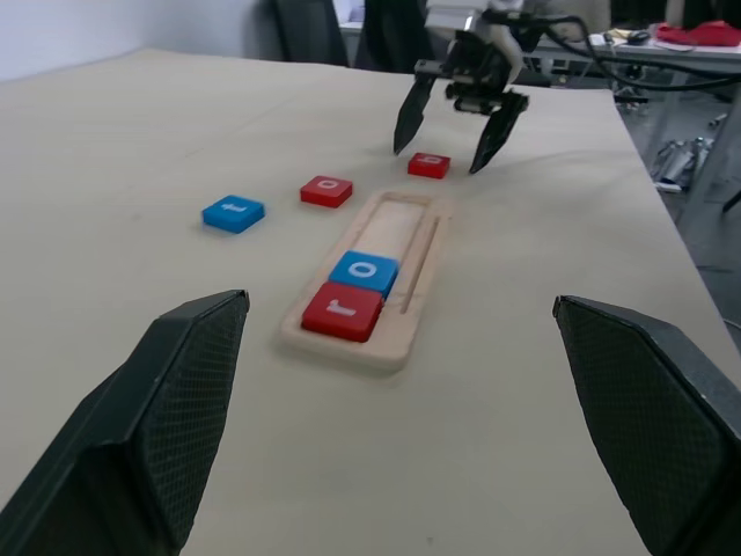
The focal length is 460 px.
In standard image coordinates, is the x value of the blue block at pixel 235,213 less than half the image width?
yes

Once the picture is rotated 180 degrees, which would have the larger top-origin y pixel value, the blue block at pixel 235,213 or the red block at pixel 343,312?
the blue block

